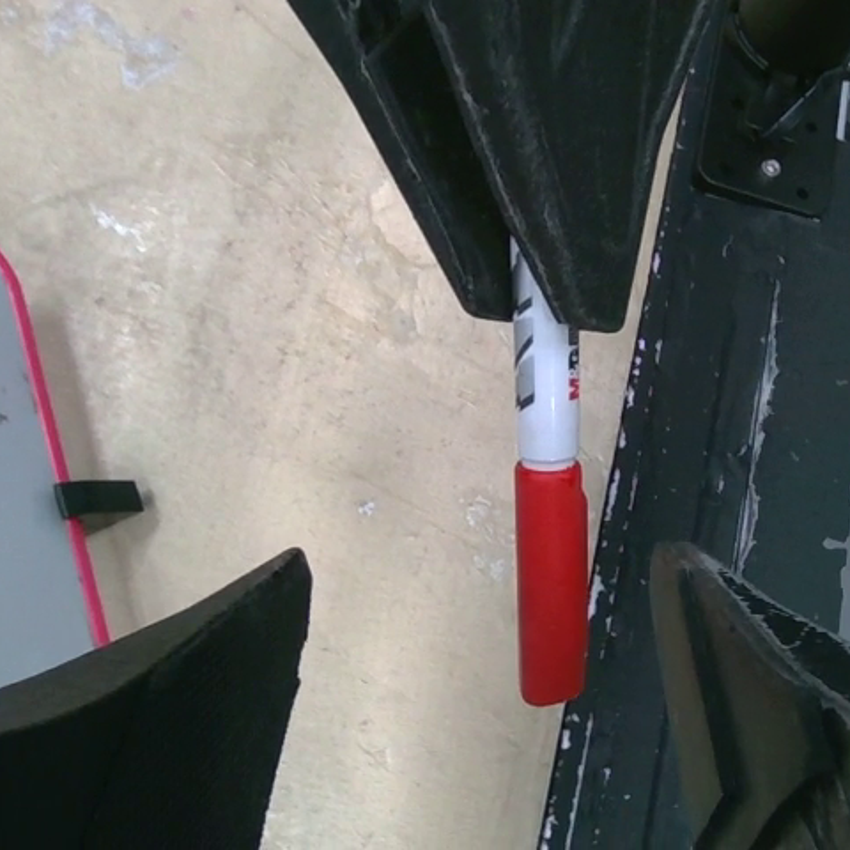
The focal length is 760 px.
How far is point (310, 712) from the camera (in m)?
0.29
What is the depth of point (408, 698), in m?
0.30
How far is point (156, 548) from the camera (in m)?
0.29
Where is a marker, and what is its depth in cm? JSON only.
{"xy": [546, 340], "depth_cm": 11.2}
